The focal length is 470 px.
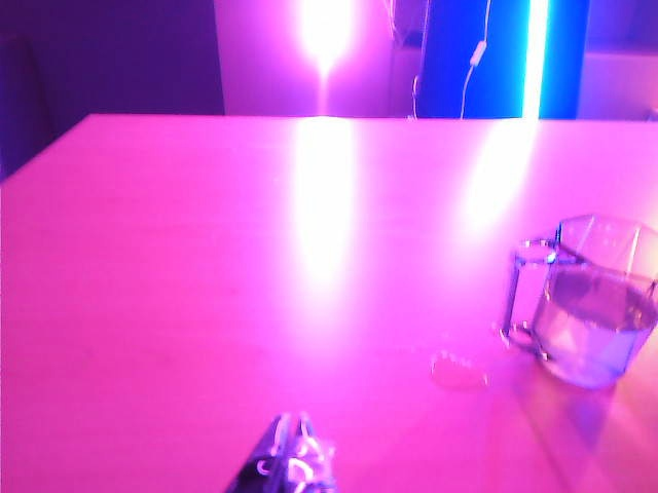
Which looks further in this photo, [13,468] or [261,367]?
[261,367]

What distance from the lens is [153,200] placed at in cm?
56.6

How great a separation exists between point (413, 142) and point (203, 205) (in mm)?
381

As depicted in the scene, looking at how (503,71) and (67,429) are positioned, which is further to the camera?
(503,71)

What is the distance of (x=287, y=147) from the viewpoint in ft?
2.40

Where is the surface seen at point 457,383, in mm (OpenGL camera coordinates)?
(86, -98, -338)

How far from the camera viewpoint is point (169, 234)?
1.637 feet

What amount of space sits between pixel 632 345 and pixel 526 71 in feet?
3.35

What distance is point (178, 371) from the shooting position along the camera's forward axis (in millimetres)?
340

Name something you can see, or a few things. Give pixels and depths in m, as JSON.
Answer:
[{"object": "mug", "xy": [591, 302], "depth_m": 0.297}]

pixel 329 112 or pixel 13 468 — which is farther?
pixel 329 112

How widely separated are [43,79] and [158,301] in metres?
1.77

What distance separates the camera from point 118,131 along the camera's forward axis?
769 mm

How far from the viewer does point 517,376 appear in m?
0.35

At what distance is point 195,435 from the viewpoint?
0.969ft

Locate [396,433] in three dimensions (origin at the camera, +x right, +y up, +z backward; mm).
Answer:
(38, -120, -301)

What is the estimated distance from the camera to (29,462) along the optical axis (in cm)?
27.6

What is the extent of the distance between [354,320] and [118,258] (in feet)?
0.80
